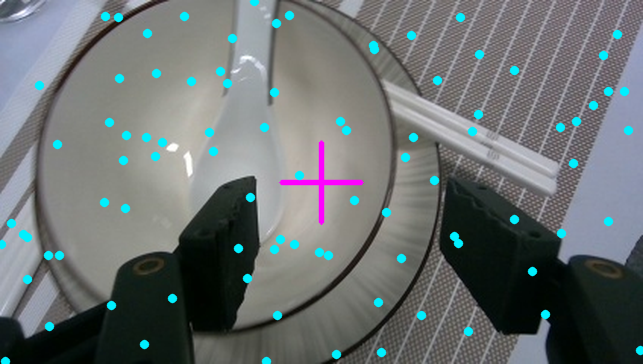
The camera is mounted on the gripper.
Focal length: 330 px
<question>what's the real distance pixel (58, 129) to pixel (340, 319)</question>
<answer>The distance of pixel (58, 129) from pixel (340, 319) is about 13.2 cm.</answer>
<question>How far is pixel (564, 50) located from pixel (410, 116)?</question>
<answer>The segment joining pixel (564, 50) and pixel (410, 116) has a length of 11.4 cm.</answer>
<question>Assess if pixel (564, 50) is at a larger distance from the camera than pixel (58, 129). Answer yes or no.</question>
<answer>yes</answer>
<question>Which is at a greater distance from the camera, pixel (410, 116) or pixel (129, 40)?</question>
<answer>Of pixel (410, 116) and pixel (129, 40), the more remote from the camera is pixel (410, 116).</answer>
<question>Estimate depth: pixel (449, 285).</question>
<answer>Pixel (449, 285) lies at roughly 17.1 cm from the camera.</answer>
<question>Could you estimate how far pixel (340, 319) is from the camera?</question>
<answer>The distance from the camera to pixel (340, 319) is 15.0 cm.</answer>
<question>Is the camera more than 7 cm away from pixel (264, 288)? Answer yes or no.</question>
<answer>yes</answer>
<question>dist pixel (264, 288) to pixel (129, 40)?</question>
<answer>distance from pixel (264, 288) to pixel (129, 40) is roughly 11.8 cm</answer>
